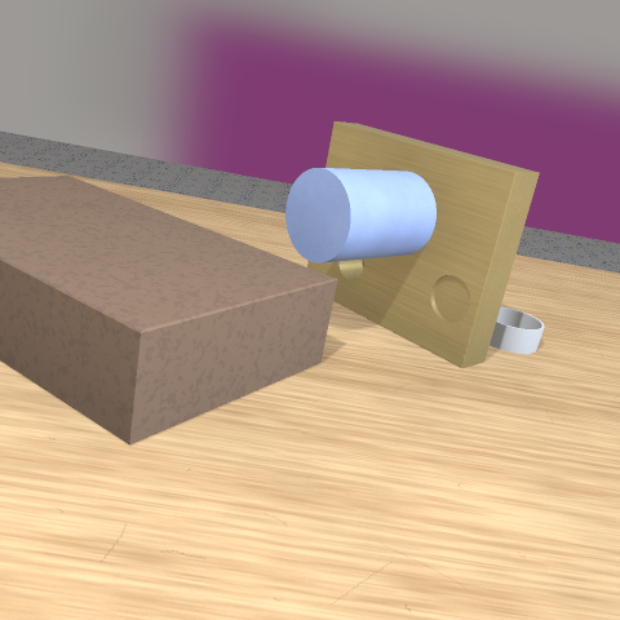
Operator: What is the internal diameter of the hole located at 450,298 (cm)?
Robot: 2.6
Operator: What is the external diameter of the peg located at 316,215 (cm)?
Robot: 4.8
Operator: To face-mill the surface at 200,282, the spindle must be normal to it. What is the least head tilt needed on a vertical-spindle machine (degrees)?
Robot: 0
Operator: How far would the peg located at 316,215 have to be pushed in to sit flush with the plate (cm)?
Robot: 6.8
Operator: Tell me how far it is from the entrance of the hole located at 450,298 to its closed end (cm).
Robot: 0.4
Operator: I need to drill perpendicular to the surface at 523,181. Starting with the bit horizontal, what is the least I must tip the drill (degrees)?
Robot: 0
